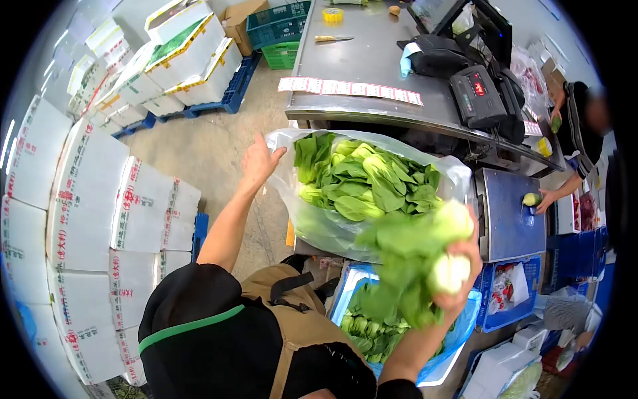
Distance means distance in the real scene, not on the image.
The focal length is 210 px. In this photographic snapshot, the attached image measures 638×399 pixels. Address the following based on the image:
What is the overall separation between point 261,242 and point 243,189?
1082mm

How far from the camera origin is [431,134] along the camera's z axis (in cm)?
111.5

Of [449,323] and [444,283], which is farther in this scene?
[449,323]

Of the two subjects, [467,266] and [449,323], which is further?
[449,323]

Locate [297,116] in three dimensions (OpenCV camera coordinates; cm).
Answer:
(-4.5, -28.7, 64.7)

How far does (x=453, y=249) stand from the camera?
19.5cm

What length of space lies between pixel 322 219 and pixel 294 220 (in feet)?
0.324

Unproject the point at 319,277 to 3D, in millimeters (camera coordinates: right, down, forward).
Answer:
(59, 493, 1273)

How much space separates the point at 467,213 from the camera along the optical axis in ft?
0.650

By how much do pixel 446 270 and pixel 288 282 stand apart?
382 mm

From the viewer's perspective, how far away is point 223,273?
28.6 centimetres

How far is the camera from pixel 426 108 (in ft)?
1.920

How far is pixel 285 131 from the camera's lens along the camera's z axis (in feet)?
1.604

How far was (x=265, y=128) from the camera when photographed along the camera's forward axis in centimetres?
158.1

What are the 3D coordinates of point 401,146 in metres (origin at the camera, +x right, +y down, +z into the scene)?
(0.280, -0.170, 0.568)

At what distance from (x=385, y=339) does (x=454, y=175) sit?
0.718 metres

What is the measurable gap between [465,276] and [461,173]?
18.4 cm

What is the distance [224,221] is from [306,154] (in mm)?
279

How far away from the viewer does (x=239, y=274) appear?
1.396 metres

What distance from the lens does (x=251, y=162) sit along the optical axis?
403 mm
